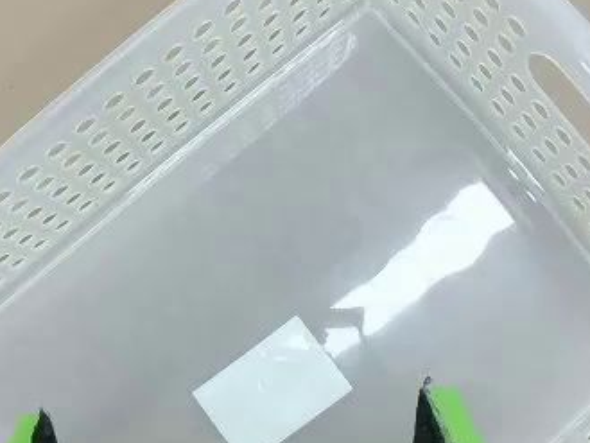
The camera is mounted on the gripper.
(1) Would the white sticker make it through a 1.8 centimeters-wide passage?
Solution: No.
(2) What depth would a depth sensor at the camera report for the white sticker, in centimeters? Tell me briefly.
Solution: I'd say 24 centimeters.
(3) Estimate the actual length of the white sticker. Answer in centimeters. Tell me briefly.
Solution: 5 centimeters or so.
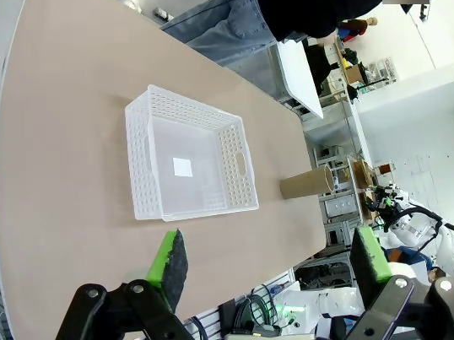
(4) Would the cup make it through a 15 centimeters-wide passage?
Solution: Yes.
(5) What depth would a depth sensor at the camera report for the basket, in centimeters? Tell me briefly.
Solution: I'd say 62 centimeters.
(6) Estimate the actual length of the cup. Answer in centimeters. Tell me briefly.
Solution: 17 centimeters or so.
